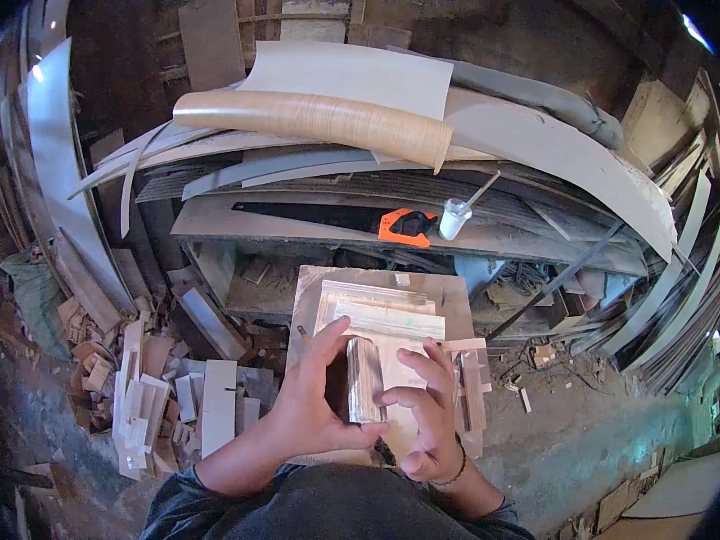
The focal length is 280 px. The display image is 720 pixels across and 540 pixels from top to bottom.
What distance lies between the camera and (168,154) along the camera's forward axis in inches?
17.57

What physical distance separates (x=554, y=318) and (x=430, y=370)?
127.5 centimetres

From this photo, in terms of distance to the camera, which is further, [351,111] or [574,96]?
[574,96]

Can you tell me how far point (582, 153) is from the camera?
0.528 meters

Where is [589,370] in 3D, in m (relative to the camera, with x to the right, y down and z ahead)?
(1.859, 0.784, 1.534)

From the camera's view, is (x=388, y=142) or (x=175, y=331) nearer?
(x=388, y=142)

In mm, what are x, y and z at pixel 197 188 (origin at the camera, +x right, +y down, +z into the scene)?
(-361, -186, 521)

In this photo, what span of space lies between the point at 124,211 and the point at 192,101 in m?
0.264

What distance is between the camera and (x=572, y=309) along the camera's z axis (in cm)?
105.2

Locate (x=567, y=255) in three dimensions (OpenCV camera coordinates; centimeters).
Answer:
(67.8, -5.2, 71.6)

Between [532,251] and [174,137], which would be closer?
[174,137]

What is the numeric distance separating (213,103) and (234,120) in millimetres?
63

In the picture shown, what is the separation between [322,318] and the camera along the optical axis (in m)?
0.538

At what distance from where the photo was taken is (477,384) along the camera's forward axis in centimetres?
50.1

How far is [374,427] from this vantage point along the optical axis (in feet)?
0.720

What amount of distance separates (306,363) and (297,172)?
1.302 ft

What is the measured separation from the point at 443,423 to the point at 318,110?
444mm

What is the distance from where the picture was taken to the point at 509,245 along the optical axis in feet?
2.348

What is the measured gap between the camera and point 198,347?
4.061ft

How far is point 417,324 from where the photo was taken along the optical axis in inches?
21.16

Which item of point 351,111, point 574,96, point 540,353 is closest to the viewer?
point 351,111

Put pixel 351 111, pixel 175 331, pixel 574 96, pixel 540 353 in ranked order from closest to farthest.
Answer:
pixel 351 111
pixel 574 96
pixel 175 331
pixel 540 353

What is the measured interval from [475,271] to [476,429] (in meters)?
0.600
